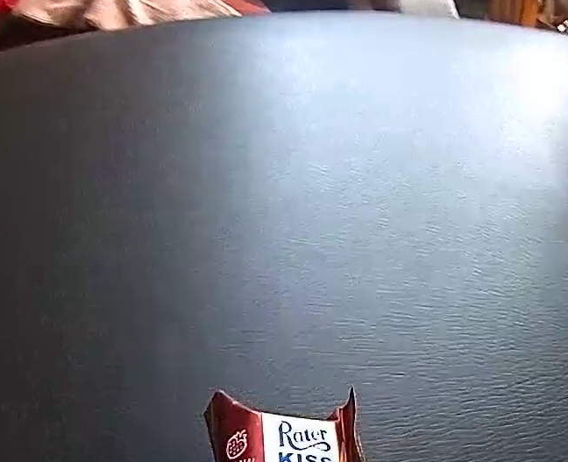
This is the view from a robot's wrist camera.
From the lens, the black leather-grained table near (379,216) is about 22.8 centimeters away.
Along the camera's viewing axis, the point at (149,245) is 22.1 centimeters out.
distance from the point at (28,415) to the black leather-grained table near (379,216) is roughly 15.9 centimeters
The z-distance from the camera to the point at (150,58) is 37.1 centimeters.
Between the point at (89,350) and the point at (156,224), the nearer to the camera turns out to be the point at (89,350).
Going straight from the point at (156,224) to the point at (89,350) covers 6.8 centimeters.
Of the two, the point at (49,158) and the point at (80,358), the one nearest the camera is the point at (80,358).
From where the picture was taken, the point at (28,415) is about 16.1 centimeters away.
